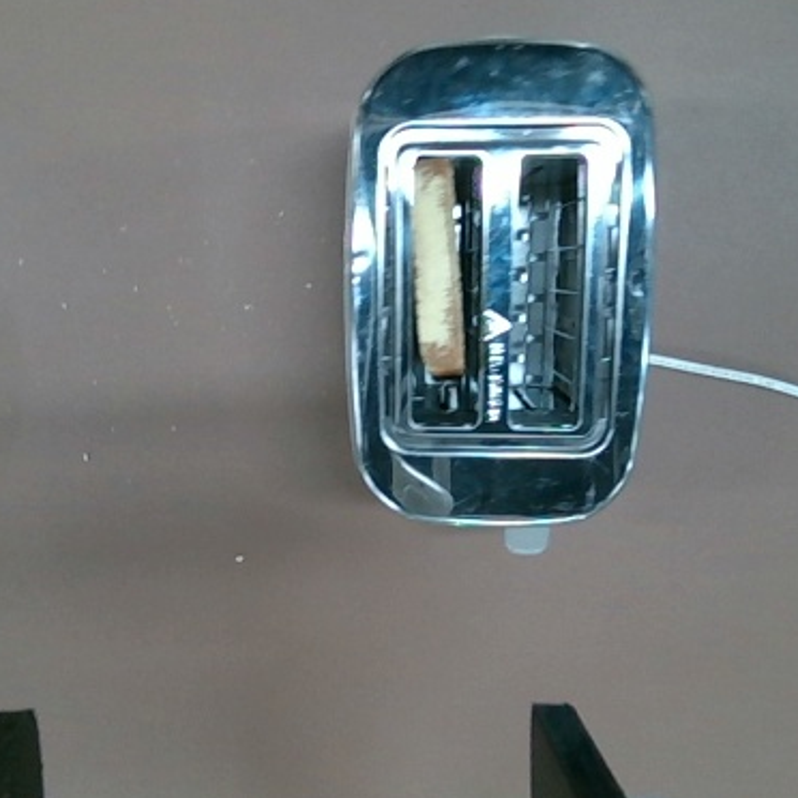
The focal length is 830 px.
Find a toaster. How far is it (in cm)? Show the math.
Location: (496, 307)
Opposite edges: (492, 525), (504, 42)
Apparent size = √((504 - 492)² + (525 - 42)²) = 483 px
Actual size ≈ 24.4 cm
Distance from the camera = focal length · actual size / apparent size = 830 · 24.4 / 483 = 41.9 cm
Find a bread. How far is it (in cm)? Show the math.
Location: (442, 294)
Opposite edges: (430, 159), (442, 375)
Apparent size = √((442 - 430)² + (375 - 159)²) = 216 px
Actual size ≈ 11.0 cm
Distance from the camera = focal length · actual size / apparent size = 830 · 11.0 / 216 = 42.3 cm
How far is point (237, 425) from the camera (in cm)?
63.5
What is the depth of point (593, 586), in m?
0.634
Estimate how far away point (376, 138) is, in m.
0.415
